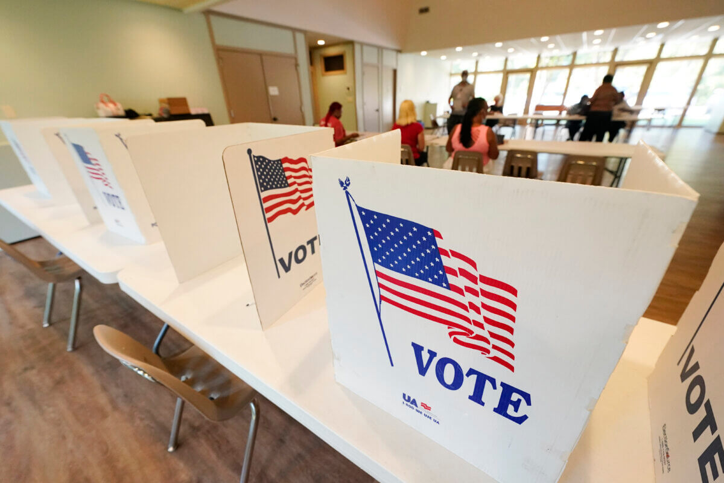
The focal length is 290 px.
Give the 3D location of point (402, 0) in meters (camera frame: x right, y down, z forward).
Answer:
(1.07, -6.29, 7.64)

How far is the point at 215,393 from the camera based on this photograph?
1126mm

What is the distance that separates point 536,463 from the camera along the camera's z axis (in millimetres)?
494

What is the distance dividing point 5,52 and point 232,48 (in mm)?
2594

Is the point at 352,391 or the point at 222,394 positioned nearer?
the point at 352,391

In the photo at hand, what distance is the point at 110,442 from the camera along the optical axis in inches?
52.6

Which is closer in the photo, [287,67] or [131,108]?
[131,108]

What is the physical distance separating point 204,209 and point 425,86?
10783mm

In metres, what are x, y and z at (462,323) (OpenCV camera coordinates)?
(0.16, 0.13, 0.47)

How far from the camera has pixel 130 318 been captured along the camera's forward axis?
2041 mm

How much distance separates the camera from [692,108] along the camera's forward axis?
9.18m

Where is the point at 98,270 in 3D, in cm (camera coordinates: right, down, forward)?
(-110, 12, 122)

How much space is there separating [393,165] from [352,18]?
25.1 ft

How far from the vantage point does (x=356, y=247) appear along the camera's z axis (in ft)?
1.77

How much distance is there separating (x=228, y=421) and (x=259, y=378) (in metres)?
0.92

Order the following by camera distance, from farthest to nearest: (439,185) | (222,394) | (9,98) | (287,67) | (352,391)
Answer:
(287,67), (9,98), (222,394), (352,391), (439,185)

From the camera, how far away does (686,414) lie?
1.61 ft

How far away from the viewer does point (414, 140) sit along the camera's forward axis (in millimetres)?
3195

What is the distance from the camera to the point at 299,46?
561 cm

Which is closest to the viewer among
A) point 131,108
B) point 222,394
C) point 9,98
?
point 222,394

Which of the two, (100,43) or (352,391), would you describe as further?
(100,43)

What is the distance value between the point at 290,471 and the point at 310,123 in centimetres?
620

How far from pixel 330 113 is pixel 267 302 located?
10.8 feet
